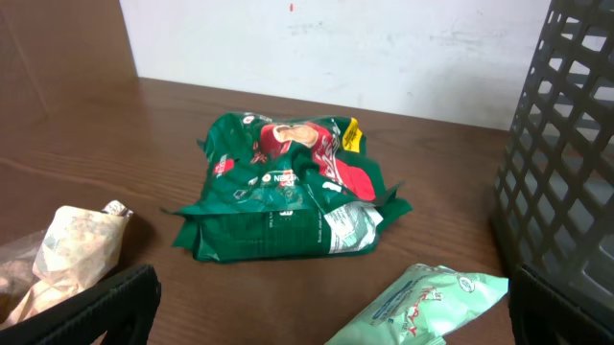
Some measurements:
- shift to point the gripper at the pale green packet: Right: 3.5 inches, down: 3.9 inches.
- the green Nescafe bag at 297,201 side-to-side offset from the jaws: Left: 0.4 inches.
